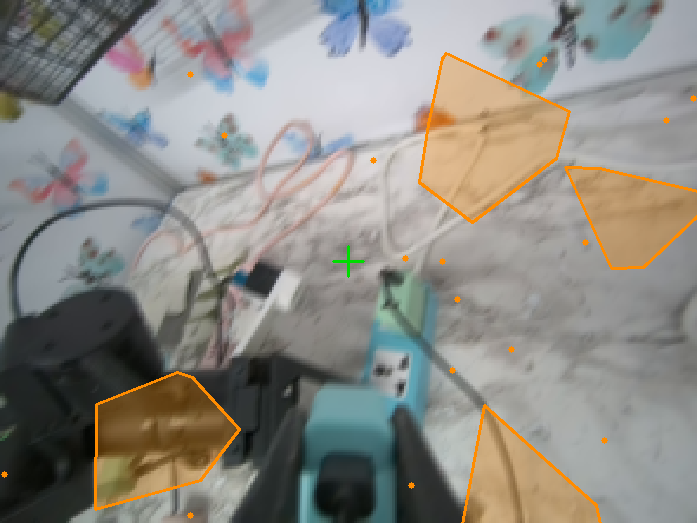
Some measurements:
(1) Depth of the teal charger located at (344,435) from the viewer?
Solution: The camera is 0.077 meters from the teal charger located at (344,435).
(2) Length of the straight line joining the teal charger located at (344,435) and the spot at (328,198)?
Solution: Best guess: 0.379 meters.
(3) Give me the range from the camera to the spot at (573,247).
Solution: 0.256 meters, roughly.
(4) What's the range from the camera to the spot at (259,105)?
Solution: 0.475 meters, roughly.
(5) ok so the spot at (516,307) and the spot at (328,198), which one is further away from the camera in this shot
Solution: My answer is the spot at (328,198).
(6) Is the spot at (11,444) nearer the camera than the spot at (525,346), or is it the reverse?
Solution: The spot at (11,444) is closest.
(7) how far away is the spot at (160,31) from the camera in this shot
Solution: Somewhere near 0.406 meters.
